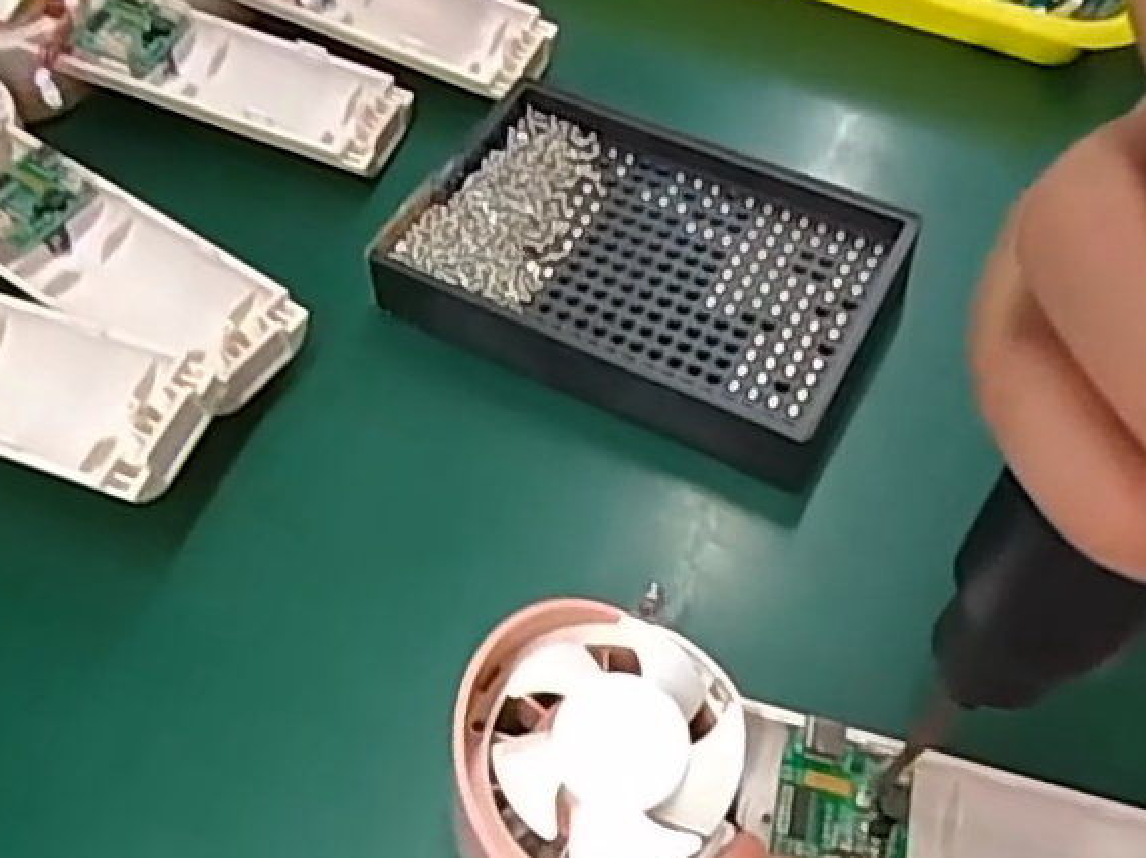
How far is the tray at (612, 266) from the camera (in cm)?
34.3
